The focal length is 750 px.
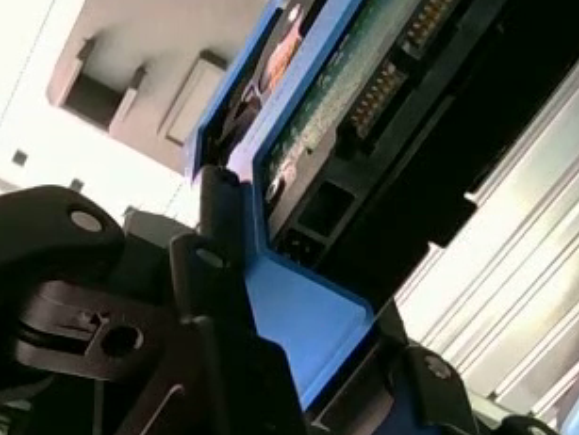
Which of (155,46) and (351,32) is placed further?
(155,46)

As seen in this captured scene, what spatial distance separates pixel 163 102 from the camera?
1.495 feet

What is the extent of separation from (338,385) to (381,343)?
0.038 ft

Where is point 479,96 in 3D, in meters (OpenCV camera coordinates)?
(0.030, -0.019, 0.125)

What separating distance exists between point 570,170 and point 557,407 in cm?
20.0

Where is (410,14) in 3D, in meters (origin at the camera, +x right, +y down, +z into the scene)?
(0.019, -0.033, 0.127)

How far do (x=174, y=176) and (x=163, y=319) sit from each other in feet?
1.262

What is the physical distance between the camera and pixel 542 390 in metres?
0.590

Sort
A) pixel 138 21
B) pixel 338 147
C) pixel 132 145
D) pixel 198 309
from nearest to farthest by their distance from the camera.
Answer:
pixel 198 309
pixel 338 147
pixel 138 21
pixel 132 145

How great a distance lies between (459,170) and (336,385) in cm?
4.4

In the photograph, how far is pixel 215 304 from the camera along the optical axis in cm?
10.7

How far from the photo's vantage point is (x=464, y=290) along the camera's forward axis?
54.5 centimetres

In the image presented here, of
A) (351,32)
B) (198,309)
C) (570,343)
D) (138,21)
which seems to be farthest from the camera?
(570,343)

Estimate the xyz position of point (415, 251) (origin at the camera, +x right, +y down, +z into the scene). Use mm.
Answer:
(22, 6, 134)

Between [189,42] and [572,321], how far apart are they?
1.126 feet

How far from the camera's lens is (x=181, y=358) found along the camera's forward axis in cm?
9.8

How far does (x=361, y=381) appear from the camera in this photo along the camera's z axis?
13.3 cm

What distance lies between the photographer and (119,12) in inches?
17.12

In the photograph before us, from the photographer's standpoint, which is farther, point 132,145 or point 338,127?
point 132,145

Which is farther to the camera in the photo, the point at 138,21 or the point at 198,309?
the point at 138,21

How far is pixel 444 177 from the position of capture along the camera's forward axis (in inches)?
5.09

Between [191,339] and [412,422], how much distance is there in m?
0.039

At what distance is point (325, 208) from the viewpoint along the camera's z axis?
13.2 cm
